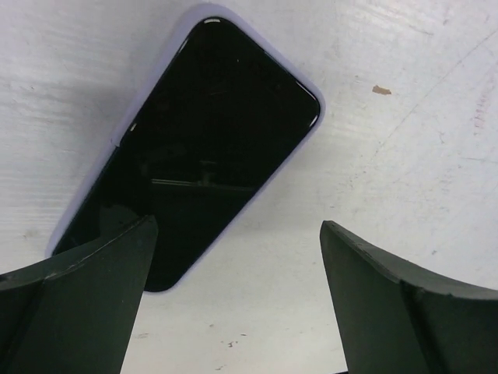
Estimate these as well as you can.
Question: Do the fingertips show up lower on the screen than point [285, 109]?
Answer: Yes.

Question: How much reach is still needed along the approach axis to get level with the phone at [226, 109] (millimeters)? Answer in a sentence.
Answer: Moving straight along its axis, the tool tip reaches the level of the phone at [226, 109] after 30 mm.

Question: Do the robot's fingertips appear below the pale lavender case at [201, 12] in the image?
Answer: Yes.

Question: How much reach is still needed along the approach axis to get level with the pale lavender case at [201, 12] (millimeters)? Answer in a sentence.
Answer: Moving straight along its axis, the tool tip reaches the level of the pale lavender case at [201, 12] after 46 mm.

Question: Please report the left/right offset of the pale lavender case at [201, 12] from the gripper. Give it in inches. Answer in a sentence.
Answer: The left/right gap between the gripper fingers and the pale lavender case at [201, 12] measures 0.5 in to the left.

